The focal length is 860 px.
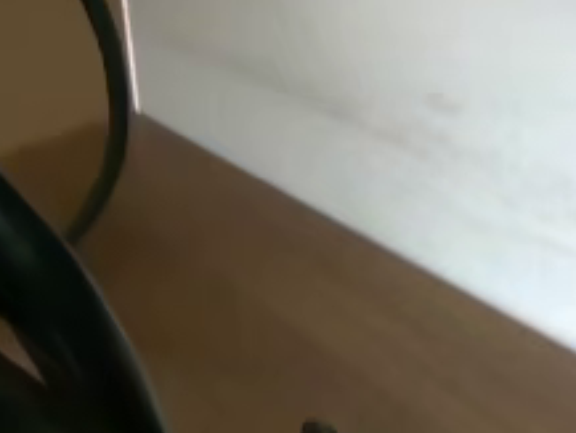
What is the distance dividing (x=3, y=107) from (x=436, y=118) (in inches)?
21.60

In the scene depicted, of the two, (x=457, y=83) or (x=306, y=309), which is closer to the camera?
(x=457, y=83)

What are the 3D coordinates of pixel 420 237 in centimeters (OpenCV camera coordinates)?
(12.3, 1.8, 84.4)

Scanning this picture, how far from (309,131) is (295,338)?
0.801 feet

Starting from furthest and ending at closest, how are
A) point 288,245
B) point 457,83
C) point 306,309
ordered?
point 288,245
point 306,309
point 457,83

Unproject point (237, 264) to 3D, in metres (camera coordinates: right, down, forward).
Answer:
(-0.052, 0.046, 0.860)

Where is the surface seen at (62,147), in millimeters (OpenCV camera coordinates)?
(-288, -88, 1070)

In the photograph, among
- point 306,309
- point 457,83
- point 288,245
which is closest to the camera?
point 457,83

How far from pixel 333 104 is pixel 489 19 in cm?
21.2

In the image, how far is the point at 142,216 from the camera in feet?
3.069

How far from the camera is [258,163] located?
999 millimetres

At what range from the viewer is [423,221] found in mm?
833

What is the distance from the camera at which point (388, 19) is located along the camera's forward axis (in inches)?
30.46

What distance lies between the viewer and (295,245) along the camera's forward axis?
889 mm

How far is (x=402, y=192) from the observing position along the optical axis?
840 millimetres

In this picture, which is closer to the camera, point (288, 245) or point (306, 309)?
point (306, 309)

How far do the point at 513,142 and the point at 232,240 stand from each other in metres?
0.307

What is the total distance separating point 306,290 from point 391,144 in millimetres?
158

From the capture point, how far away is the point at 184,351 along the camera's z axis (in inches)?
29.32

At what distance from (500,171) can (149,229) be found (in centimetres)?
36.8

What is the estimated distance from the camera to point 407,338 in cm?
76.3

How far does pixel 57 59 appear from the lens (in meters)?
1.059
